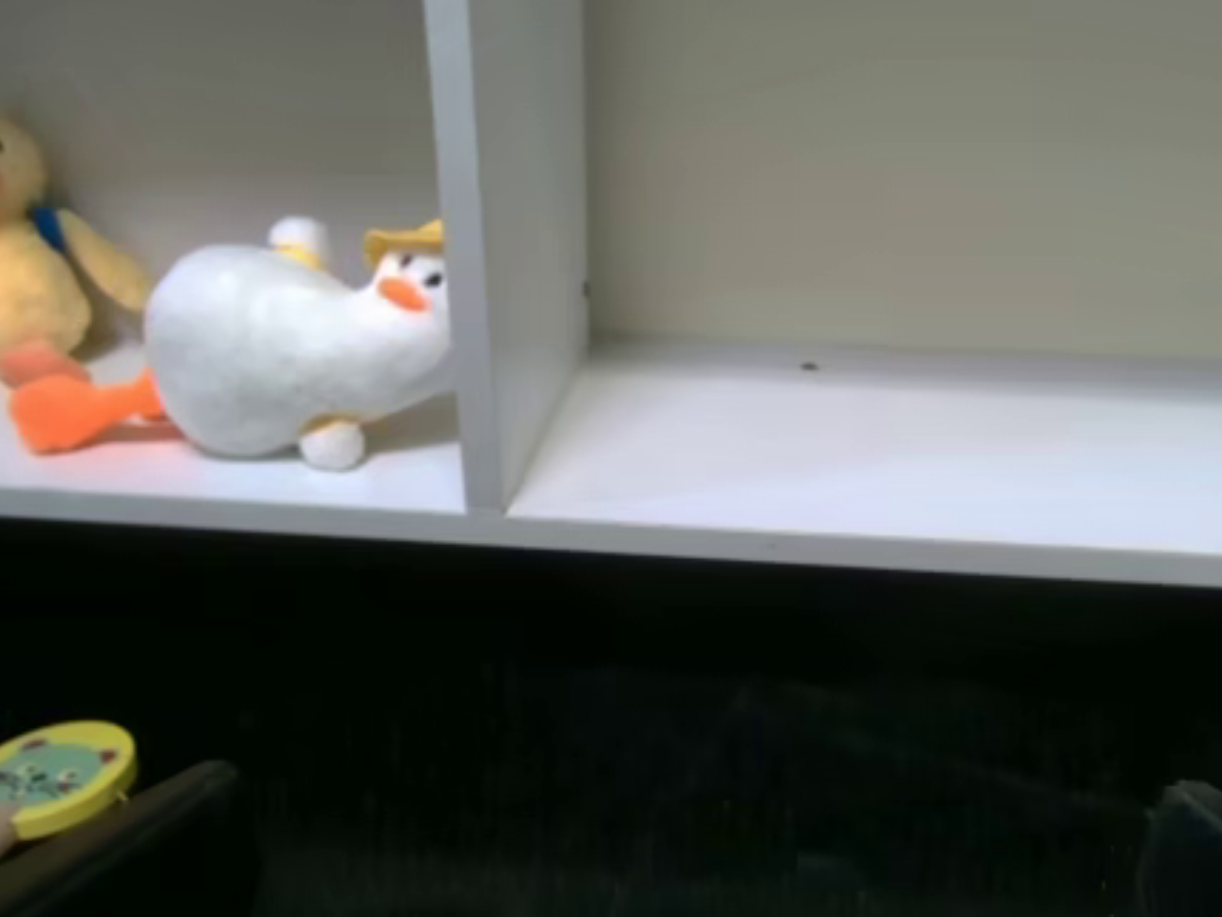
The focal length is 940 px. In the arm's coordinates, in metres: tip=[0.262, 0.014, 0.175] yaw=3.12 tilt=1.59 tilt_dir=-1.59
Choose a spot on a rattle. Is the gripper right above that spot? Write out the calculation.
Rattle: pixel (29, 784)
Spot straight below the gripper: below the image
Offset right in the image ≈ -0.218 m
Offset up in the image ≈ 0.142 m
Image right, in the arm's axes = (cos(yaw), sin(yaw)) = (cos(3.12), sin(3.12)) = (-1.000, 0.022)
Image up, in the arm's axes = (-sin(yaw), cos(yaw)) = (-0.022, -1.000)
Move = offset right × image right + offset up × image up = -0.218 × (-1.000, 0.022) + 0.142 × (-0.022, -1.000) = (0.215, -0.147) m
Goal = tip + move = (0.262, 0.014) + (0.215, -0.147) = (0.477, -0.133) m
Length of the move = √(0.215² + (-0.147)²) = 0.260 m
Lined up (within 0.02 m)? 0.260 ≥ 0.02, so no
